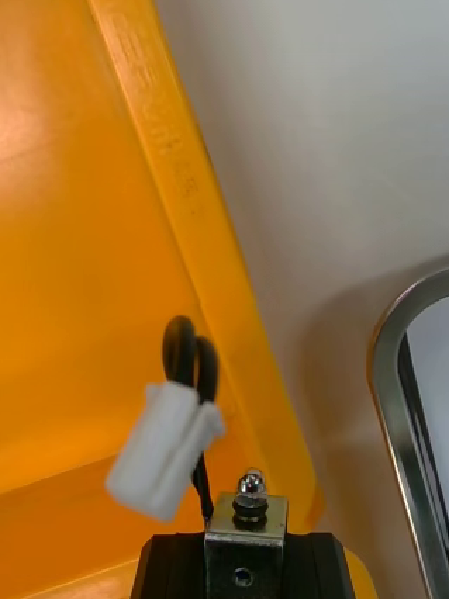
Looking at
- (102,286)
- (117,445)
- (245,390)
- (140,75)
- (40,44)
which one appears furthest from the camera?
(117,445)

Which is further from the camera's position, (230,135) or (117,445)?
(117,445)

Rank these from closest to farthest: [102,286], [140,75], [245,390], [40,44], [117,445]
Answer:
[140,75]
[245,390]
[40,44]
[102,286]
[117,445]

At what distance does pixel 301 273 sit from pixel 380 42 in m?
0.097

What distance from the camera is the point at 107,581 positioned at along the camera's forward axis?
0.641ft

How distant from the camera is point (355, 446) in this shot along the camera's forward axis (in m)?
0.265

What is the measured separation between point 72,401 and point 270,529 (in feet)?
0.544

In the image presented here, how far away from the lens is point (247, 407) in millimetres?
179

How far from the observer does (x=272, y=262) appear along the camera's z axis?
0.774 feet

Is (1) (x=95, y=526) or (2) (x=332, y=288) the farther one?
(2) (x=332, y=288)

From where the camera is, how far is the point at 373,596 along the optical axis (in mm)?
206

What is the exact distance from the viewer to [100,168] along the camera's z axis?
0.218 metres

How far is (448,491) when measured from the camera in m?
0.274

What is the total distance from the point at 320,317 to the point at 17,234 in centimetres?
13.1

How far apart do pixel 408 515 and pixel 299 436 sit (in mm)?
95

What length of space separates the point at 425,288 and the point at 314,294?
48 mm

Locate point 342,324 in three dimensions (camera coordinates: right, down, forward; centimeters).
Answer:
(5.3, 1.1, 24.6)

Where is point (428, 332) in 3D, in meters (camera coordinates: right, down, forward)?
(0.092, 0.015, 0.247)

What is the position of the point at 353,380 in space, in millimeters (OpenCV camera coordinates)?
(60, 37, 254)

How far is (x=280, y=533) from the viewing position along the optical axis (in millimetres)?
96

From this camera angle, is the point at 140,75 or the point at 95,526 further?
the point at 95,526

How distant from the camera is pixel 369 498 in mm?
274

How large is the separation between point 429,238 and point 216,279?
0.118 metres
